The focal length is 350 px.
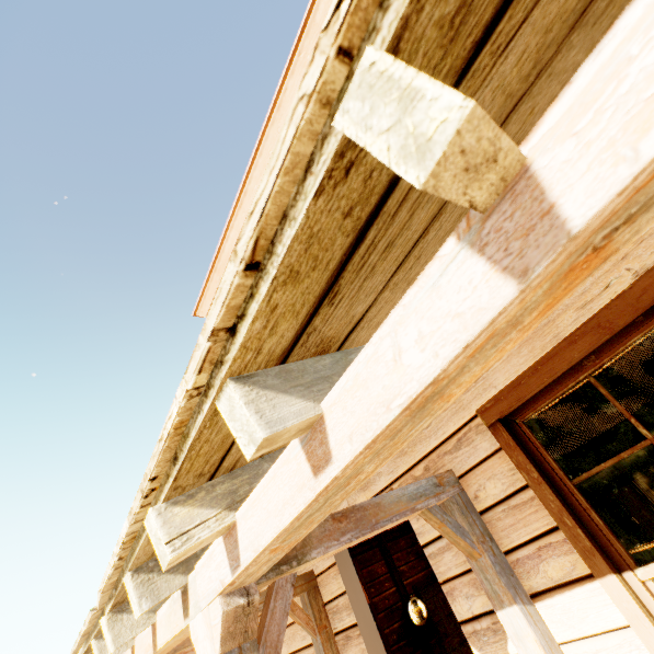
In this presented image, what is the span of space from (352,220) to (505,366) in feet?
7.37

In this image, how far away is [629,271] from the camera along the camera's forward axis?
6.49 ft

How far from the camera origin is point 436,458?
114 inches

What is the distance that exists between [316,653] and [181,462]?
400cm

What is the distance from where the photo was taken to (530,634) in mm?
2088

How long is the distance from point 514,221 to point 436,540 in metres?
3.03

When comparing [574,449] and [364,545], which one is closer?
[574,449]

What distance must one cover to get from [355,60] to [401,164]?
19 centimetres

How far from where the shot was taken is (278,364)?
97 cm

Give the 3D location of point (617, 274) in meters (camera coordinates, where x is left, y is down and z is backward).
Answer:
(-1.70, -0.31, -2.02)

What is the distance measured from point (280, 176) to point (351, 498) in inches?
147

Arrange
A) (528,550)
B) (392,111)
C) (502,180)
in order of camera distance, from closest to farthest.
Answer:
(392,111), (502,180), (528,550)

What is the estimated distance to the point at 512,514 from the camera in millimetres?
2388

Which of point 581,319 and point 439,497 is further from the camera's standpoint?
point 439,497

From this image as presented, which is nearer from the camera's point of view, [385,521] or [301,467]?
[301,467]

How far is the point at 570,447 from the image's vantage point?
7.62ft

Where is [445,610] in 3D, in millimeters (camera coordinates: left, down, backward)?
(-2535, 6068, -7460)

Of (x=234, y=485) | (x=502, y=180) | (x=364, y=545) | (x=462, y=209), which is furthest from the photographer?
(x=364, y=545)

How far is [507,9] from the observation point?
0.54 m

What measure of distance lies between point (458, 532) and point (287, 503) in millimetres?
1936

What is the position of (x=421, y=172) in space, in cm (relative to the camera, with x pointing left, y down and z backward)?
(-11, -19, -42)

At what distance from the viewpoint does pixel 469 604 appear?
2580mm

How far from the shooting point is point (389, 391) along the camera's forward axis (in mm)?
747
